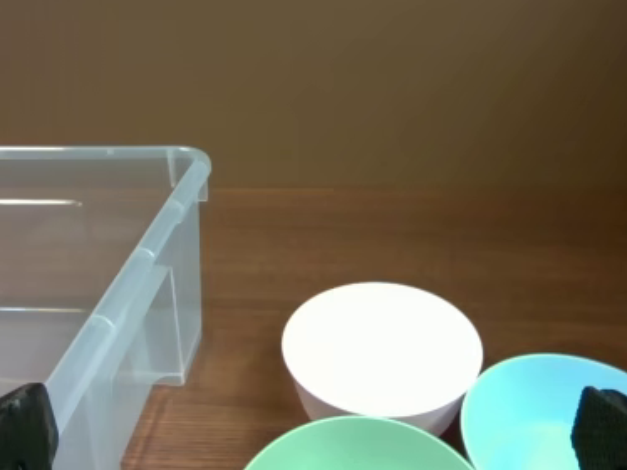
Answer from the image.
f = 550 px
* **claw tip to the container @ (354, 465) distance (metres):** 0.208
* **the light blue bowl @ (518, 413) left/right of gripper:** right
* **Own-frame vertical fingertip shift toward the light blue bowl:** down
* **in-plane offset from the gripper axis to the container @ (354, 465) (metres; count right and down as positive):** 0.013, 0.163
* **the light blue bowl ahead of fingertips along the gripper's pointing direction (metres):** 0.168
